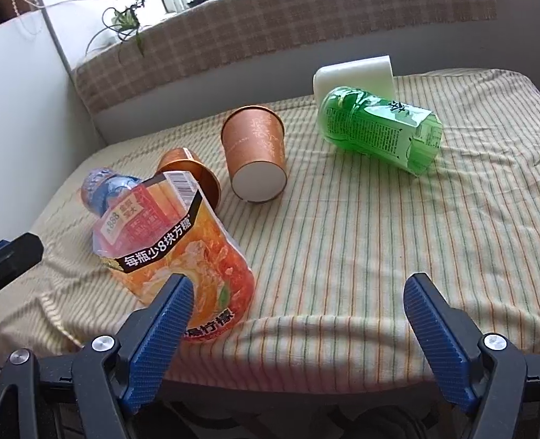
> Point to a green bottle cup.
[381, 135]
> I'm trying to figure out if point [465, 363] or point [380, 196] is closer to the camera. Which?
point [465, 363]
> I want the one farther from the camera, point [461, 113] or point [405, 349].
point [461, 113]
